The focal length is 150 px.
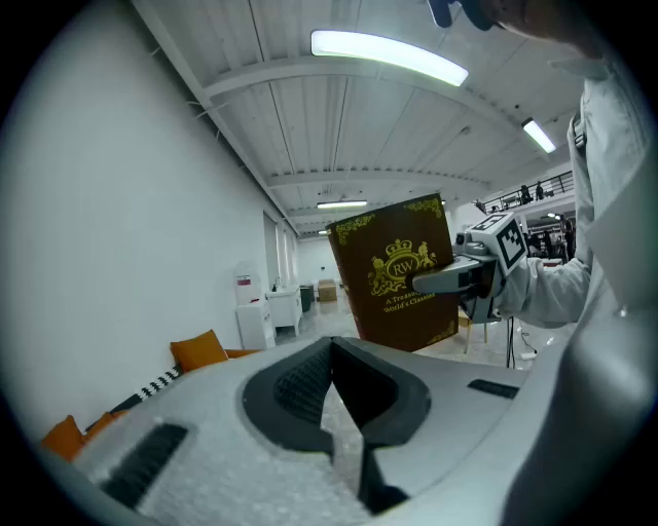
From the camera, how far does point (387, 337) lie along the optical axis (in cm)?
21.6

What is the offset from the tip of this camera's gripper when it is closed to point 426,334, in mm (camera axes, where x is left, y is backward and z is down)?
(-150, -102, 64)

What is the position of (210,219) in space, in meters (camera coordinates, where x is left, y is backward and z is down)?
(1.118, -1.253, -0.404)

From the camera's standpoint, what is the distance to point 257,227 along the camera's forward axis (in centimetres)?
246.8

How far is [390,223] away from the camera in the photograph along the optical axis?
19.1cm

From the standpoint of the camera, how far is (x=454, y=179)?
262.1 centimetres

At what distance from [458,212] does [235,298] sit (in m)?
5.666

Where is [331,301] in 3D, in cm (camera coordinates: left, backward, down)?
(-12.0, -455.3, 119.8)

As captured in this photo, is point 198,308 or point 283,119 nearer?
point 198,308

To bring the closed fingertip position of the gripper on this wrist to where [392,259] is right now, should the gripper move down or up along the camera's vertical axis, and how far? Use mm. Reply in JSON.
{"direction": "up", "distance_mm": 56}

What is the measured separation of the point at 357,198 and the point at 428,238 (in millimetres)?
4009

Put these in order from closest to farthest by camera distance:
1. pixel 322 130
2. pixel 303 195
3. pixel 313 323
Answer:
pixel 322 130 → pixel 313 323 → pixel 303 195

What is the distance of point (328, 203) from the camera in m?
3.324

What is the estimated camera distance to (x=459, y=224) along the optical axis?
12.144ft

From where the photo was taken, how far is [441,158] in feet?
6.855

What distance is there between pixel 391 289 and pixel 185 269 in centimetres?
134.6

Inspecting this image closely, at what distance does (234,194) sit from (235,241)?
0.626m

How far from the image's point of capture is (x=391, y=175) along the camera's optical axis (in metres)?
2.563

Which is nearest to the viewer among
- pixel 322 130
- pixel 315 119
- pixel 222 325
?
pixel 222 325

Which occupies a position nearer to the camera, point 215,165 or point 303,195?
point 215,165

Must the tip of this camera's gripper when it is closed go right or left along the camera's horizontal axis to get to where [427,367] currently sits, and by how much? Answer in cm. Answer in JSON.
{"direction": "right", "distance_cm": 4.1}

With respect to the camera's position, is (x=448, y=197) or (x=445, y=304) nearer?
(x=445, y=304)

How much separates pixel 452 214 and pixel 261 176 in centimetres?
510.0

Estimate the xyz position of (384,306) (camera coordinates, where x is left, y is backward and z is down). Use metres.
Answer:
(-0.080, -0.210, 0.064)

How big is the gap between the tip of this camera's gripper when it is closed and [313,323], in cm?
312.5

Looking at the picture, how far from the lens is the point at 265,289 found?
2.550 meters

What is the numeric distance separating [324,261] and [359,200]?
2320 mm
